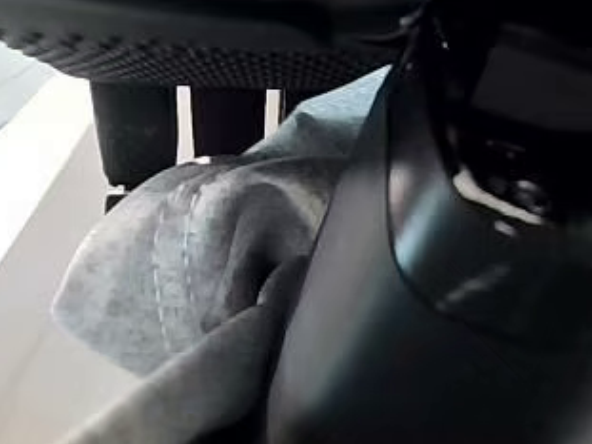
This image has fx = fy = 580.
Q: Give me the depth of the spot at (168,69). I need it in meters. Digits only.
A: 0.082
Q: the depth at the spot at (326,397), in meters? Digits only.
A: 0.068
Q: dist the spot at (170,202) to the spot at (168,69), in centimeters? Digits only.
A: 3.4
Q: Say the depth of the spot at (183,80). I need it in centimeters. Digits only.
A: 8.5
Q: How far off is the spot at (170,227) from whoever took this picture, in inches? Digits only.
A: 4.2
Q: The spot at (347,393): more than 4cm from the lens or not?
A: Yes.
